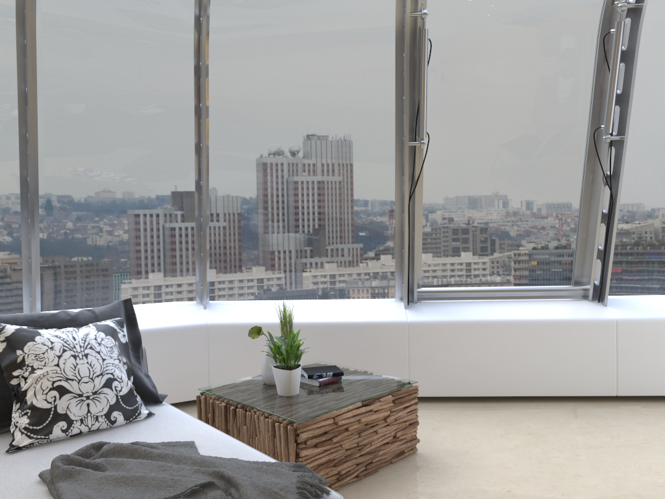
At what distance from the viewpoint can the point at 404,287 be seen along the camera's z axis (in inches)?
179

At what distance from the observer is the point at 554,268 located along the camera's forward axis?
473 cm

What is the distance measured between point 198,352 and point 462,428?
2.02 meters

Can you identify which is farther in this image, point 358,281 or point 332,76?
point 358,281

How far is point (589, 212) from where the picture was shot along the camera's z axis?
452 cm

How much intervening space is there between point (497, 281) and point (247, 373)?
217 cm

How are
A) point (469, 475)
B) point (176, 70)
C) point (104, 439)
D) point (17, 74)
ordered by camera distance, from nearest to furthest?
point (104, 439) < point (469, 475) < point (17, 74) < point (176, 70)

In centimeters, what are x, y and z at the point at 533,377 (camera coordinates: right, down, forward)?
(151, 96, 432)

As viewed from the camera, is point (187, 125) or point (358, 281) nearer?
point (187, 125)

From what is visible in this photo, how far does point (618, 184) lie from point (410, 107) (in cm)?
161

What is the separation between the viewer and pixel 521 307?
4.50 m

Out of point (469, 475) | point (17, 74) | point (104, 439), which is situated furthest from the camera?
point (17, 74)

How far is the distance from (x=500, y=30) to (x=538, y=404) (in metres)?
2.76

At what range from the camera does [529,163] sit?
4.47 meters

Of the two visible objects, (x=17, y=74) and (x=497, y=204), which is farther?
(x=497, y=204)

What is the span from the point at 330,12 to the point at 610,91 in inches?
80.5

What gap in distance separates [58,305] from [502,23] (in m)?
3.92

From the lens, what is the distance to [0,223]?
405 centimetres

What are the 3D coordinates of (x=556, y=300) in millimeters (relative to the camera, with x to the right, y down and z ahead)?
(1802, 409, 4625)

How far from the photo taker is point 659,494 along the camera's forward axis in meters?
2.83

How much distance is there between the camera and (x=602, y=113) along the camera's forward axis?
4.23 metres

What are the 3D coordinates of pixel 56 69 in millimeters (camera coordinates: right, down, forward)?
(-1879, -1221, 3916)

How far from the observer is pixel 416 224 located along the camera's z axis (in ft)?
14.5
